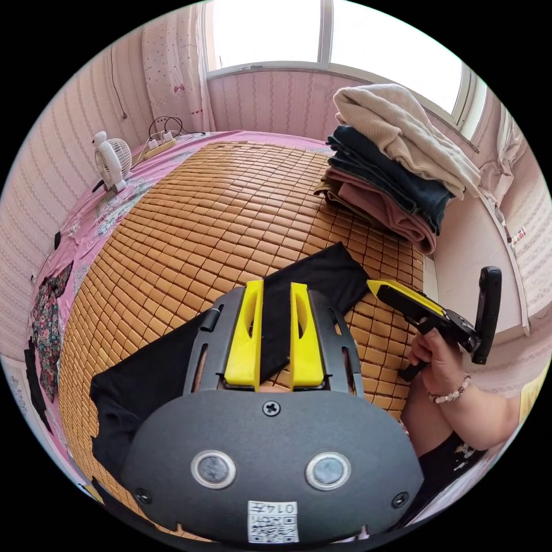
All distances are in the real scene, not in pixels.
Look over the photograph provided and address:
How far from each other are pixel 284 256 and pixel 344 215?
0.19 metres

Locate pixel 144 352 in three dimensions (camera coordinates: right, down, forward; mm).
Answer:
(-250, 134, 223)

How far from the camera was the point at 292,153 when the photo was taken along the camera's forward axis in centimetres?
49.0

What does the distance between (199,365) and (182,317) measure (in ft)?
0.80

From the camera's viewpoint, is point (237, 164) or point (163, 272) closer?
point (163, 272)

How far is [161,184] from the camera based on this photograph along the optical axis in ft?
1.44

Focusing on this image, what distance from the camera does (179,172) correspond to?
1.503 ft

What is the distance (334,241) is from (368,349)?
22.2 cm

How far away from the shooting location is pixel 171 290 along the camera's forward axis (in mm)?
281

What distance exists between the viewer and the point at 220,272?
0.30m

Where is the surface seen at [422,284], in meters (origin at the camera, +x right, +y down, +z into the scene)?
(0.335, 0.008, 0.283)

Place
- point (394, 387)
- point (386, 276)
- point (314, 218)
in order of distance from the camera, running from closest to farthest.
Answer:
point (394, 387)
point (386, 276)
point (314, 218)

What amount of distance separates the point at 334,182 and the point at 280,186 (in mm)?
158

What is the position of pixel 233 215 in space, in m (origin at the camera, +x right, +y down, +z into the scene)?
(-0.106, -0.155, 0.354)

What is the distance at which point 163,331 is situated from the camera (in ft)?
0.82

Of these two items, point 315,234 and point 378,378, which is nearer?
point 378,378

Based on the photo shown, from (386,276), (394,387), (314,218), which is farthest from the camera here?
(314,218)

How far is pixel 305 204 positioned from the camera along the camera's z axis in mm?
364

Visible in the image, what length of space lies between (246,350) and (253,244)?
10.70 inches

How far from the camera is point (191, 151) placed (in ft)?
1.76

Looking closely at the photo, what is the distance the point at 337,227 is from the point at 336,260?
3.53 inches

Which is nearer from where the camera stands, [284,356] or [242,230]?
[284,356]

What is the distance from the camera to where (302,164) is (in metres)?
0.46
